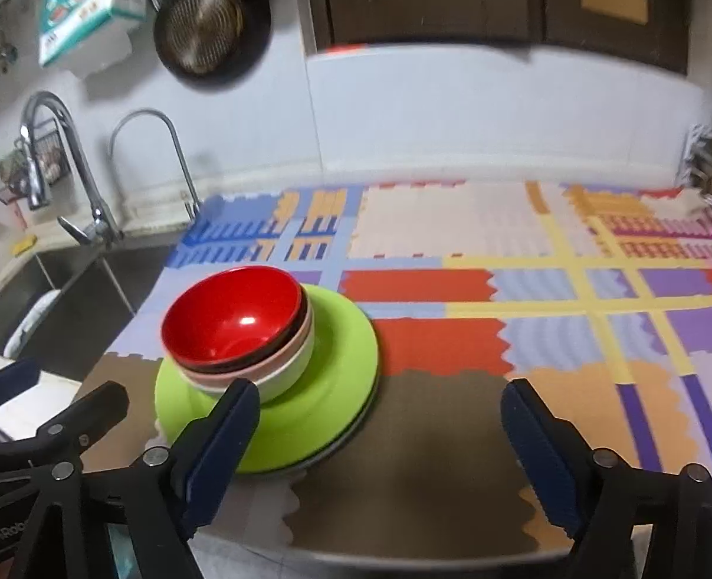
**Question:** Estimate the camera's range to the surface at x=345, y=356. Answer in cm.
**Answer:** Approximately 31.7 cm.

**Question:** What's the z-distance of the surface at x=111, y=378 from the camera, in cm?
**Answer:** Approximately 35.3 cm.

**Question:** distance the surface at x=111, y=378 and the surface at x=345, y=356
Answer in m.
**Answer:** Approximately 0.290 m.

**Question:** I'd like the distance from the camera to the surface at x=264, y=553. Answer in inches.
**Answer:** Approximately 8.3 in.

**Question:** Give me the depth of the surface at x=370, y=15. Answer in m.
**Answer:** Approximately 0.474 m.

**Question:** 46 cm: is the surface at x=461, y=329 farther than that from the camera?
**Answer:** No.

